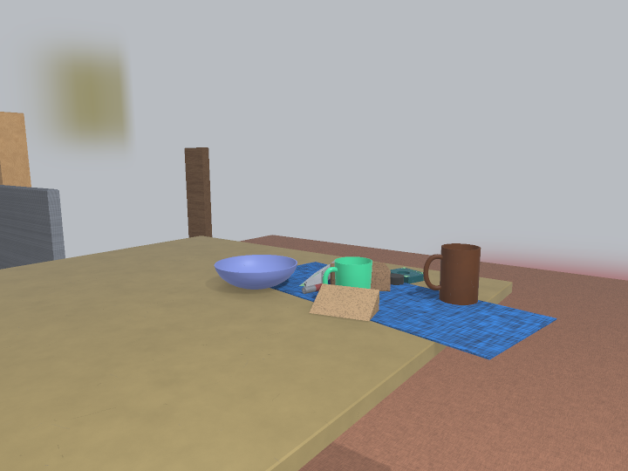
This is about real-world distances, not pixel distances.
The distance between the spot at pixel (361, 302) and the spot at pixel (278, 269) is 31.1 centimeters.
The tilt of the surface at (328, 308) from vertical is 59°.
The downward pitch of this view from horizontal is 9°.
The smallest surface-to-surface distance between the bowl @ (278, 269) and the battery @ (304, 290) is 4.6 centimeters.
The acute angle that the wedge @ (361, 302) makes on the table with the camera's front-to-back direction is 67°.
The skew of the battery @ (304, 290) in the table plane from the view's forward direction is 51°.
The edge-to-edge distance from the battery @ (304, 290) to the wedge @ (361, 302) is 6.6 centimeters.
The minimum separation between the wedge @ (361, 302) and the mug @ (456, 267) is 11.3 centimeters.
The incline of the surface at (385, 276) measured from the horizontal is 90°.
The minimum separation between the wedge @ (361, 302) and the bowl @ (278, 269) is 10.9 centimeters.
